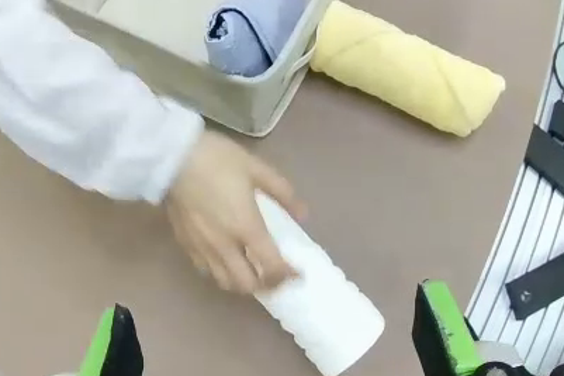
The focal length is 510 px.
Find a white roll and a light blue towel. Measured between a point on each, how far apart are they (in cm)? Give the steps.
White roll: pixel (334, 323), depth ≈ 44.2 cm
Light blue towel: pixel (249, 28), depth ≈ 44.0 cm
Difference in the image plane ≈ 27.5 cm
Depth difference = 44.2 − 44.0 = 0.2 cm
Straight-line distance = √(difference in the image plane² + depth difference²) = √(27.5² + 0.2²) = 27.5 cm
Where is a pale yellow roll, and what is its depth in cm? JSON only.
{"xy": [449, 92], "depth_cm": 50.7}
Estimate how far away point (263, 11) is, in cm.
47.6
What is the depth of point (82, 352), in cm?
51.9
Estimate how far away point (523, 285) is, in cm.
62.8
